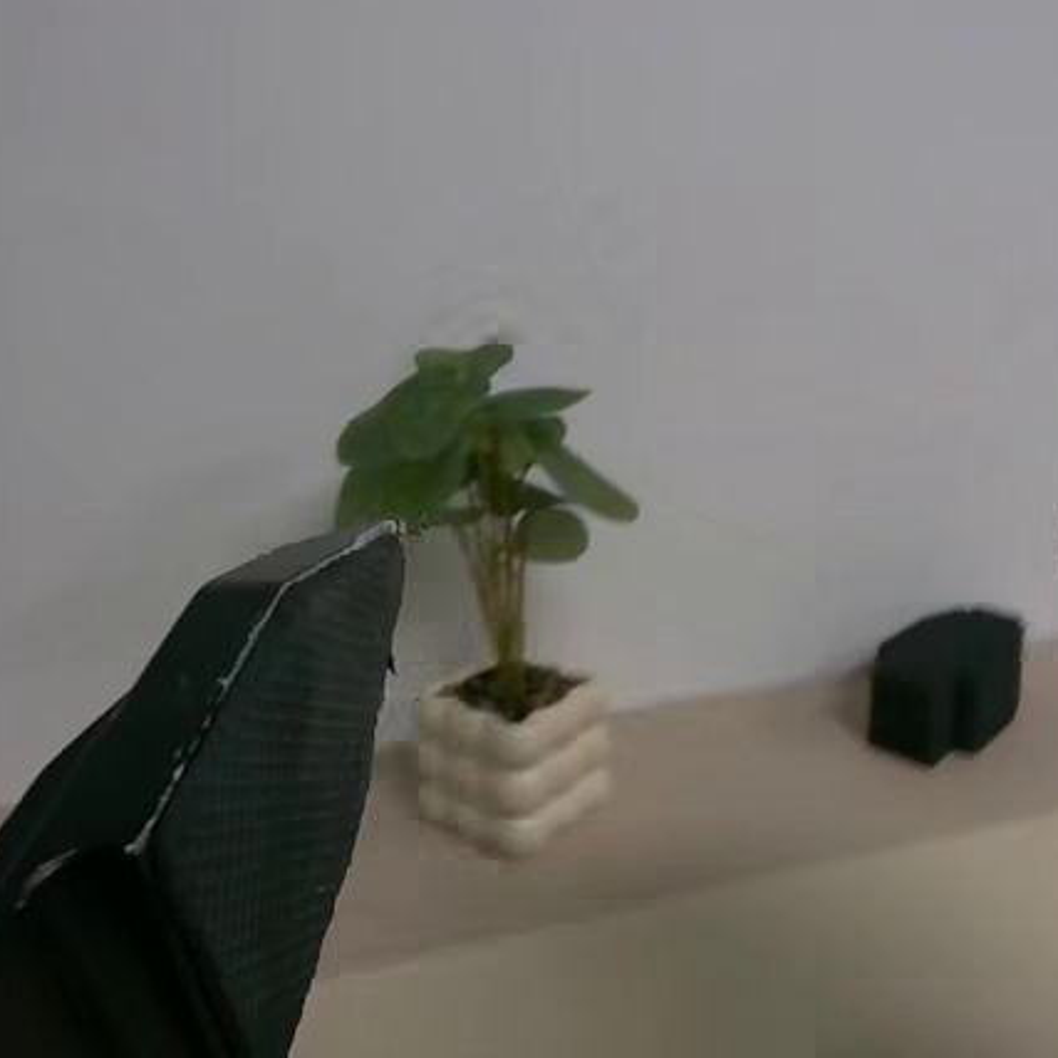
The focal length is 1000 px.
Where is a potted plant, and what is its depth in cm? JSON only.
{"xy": [454, 457], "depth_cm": 50.8}
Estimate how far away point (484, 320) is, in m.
0.619
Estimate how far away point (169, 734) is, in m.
0.062
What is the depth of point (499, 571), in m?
0.562
